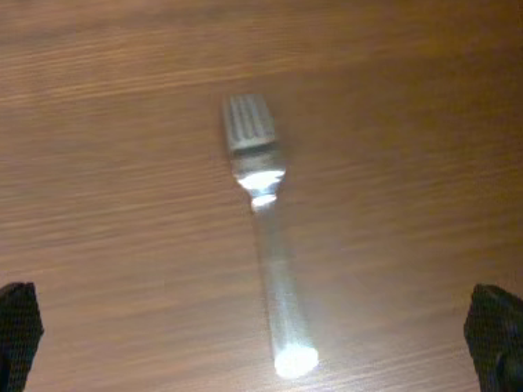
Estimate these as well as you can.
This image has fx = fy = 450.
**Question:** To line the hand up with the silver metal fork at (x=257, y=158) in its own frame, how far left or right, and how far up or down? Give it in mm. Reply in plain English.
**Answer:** To line the gripper up with the silver metal fork at (x=257, y=158) in its own frame, it should move 4 mm to the right and 60 mm down.

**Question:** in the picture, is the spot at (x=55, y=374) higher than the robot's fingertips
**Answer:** No.

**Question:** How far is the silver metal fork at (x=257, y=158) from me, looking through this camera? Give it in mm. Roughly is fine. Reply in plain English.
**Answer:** Along the camera's viewing axis, the silver metal fork at (x=257, y=158) is 292 mm out.

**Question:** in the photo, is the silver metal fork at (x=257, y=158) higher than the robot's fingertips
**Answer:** Yes.

